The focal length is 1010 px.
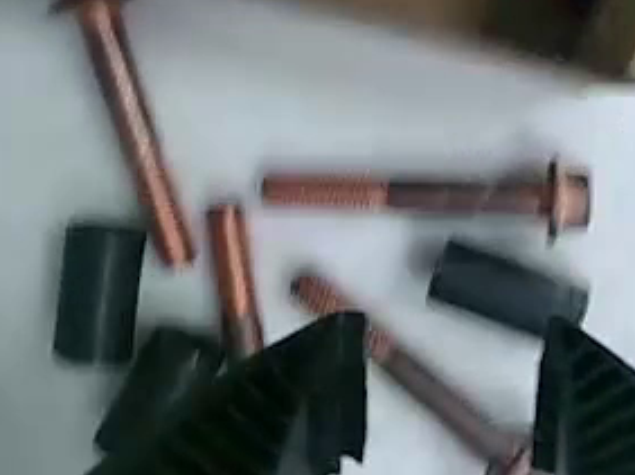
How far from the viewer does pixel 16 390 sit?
256 mm

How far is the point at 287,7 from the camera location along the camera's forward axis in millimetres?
236

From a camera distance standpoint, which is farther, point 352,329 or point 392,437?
point 392,437

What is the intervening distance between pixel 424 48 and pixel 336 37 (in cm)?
2.1

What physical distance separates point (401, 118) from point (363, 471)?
86 millimetres

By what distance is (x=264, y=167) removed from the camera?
241mm

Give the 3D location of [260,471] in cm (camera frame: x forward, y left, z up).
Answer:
(10.8, 0.6, -2.4)

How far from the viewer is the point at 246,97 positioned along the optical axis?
0.787 feet

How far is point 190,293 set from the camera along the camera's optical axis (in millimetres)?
248

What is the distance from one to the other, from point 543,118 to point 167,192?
88 mm

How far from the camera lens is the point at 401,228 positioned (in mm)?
239

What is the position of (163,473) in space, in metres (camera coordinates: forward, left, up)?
(0.106, 0.015, -0.024)

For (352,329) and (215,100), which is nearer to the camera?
(352,329)

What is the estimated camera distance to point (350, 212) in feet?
0.788

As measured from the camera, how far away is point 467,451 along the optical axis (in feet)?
0.803

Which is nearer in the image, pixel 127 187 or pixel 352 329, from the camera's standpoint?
pixel 352 329

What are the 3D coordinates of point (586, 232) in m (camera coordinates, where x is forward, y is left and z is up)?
(0.234, -0.063, 0.001)

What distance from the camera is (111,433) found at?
241 mm

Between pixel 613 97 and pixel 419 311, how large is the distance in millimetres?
68

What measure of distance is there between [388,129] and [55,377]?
10.0 cm

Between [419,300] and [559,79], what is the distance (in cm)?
6.2
